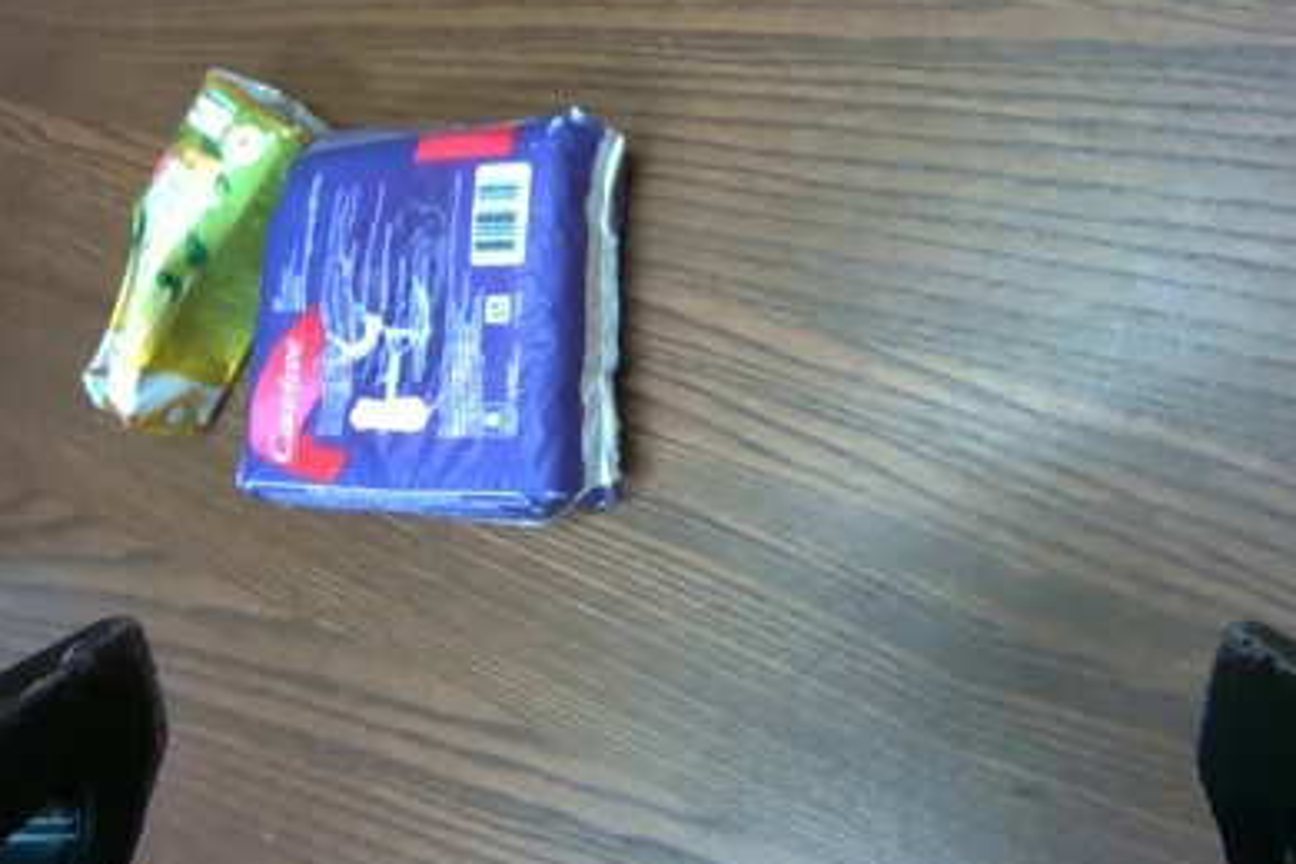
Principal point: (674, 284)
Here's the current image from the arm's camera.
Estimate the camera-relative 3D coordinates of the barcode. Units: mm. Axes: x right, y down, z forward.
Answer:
(-54, -34, 342)
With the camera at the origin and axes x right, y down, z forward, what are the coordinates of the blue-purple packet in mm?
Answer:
(-75, 11, 341)
